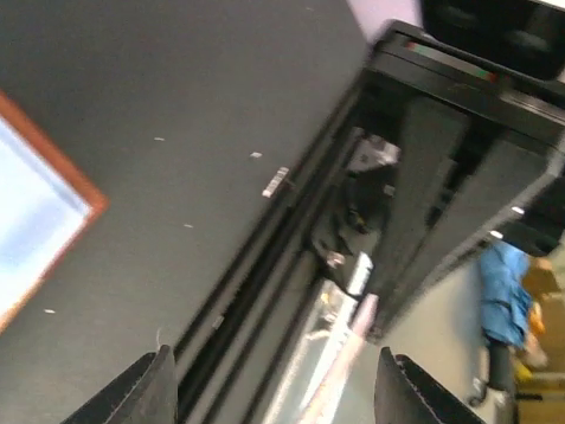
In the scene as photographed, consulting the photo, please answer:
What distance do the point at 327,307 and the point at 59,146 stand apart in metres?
0.259

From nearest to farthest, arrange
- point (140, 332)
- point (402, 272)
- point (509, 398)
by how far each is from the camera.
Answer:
1. point (402, 272)
2. point (140, 332)
3. point (509, 398)

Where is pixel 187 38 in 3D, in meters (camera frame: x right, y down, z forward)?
(-0.072, -0.131, 0.350)

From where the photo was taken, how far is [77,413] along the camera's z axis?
0.065m

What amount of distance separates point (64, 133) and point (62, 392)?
5.39 inches

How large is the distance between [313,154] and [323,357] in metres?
0.191

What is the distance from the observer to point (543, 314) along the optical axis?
319.0cm

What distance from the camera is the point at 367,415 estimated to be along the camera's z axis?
43.4cm

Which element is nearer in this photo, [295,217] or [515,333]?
[295,217]

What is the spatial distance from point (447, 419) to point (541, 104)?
0.428 ft

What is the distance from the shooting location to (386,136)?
19.7 centimetres

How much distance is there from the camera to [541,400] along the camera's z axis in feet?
10.893

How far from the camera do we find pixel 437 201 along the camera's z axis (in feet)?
0.506

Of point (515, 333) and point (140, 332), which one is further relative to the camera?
point (515, 333)

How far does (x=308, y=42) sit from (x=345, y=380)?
0.343m

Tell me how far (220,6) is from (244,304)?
247 millimetres

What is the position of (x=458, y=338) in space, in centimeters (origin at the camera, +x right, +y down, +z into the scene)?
(25.3, 18.1, 66.6)

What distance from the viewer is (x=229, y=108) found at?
0.371 m

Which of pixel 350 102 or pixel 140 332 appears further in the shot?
pixel 350 102

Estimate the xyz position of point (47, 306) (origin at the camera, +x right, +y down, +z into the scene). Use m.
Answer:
(-0.117, 0.047, 0.228)

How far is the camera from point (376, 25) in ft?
2.207

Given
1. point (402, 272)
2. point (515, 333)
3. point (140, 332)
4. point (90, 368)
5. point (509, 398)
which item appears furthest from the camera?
point (509, 398)

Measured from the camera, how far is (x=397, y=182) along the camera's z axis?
0.505 feet
